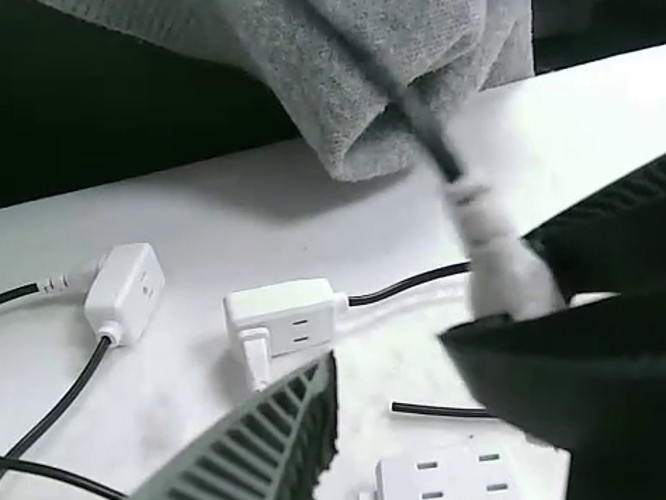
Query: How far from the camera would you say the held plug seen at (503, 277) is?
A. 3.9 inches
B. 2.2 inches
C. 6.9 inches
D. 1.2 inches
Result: A.
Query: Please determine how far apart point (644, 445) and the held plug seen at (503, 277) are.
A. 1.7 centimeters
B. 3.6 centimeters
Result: B.
